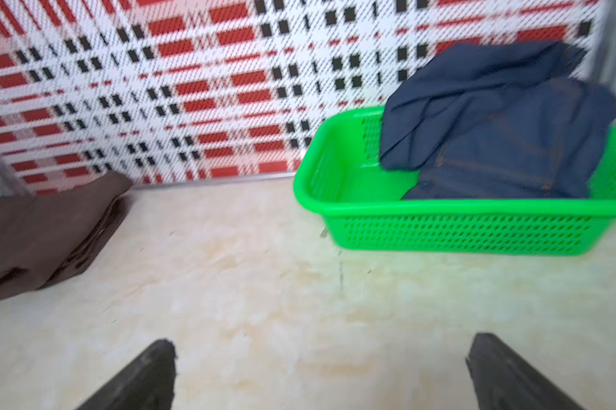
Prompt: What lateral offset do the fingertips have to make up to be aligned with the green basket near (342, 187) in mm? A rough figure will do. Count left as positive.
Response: -35

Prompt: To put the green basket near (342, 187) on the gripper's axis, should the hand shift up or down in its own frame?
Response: down

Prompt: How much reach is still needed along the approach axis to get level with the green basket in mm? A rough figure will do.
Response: 404

